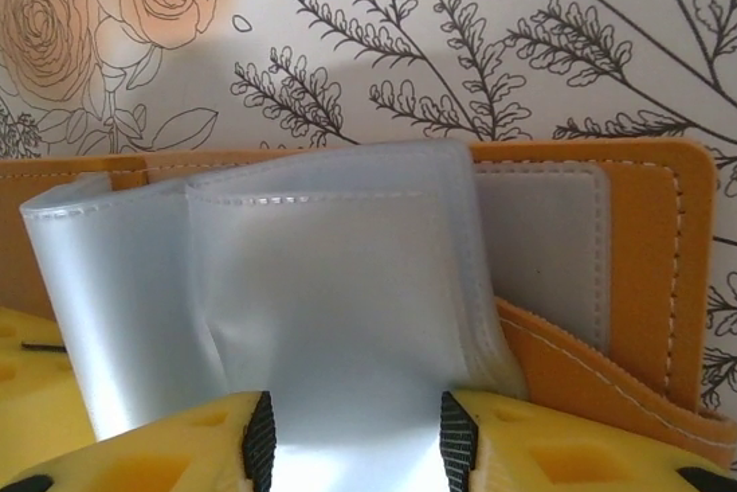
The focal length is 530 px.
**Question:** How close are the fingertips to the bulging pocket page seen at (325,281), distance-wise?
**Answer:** 2.6 cm.

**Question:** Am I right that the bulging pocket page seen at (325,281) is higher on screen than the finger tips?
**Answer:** Yes.

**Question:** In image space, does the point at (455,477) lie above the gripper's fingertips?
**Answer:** No.

